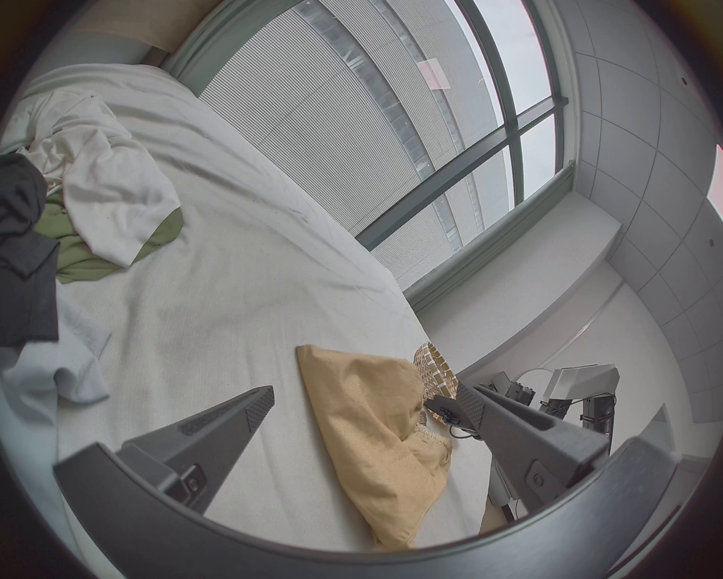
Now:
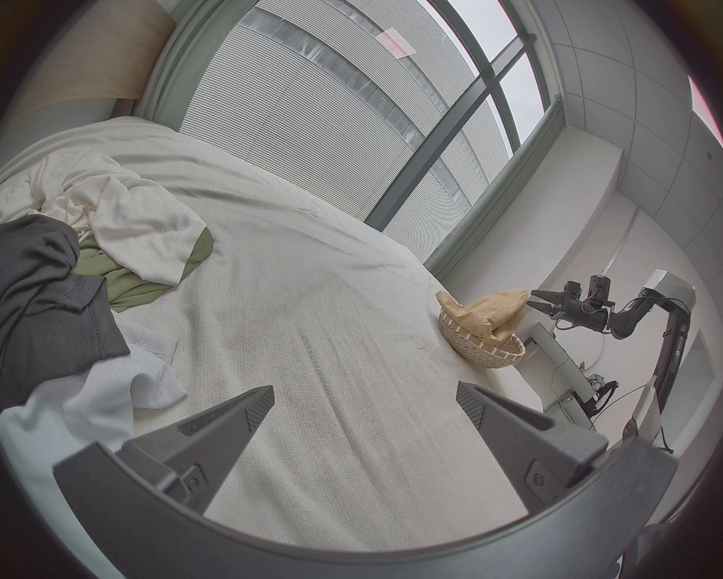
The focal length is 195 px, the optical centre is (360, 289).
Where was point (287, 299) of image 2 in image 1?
[243, 308]
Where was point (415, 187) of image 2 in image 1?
[413, 216]
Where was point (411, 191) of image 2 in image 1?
[408, 219]
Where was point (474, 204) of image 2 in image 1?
[466, 245]
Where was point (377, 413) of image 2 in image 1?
[311, 454]
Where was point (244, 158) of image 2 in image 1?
[253, 142]
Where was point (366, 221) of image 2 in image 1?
[357, 237]
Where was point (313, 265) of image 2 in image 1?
[284, 274]
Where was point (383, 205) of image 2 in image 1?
[378, 226]
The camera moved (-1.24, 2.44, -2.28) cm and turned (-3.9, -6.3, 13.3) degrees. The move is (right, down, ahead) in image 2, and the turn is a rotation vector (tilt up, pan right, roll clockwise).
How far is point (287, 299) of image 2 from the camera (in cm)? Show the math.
In image 1: (243, 308)
Lens distortion: too large to triangulate
Depth by eye ≈ 25.3 cm
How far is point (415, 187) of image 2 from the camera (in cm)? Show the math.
In image 1: (413, 216)
Lens distortion: too large to triangulate
Depth by eye ≈ 126.4 cm
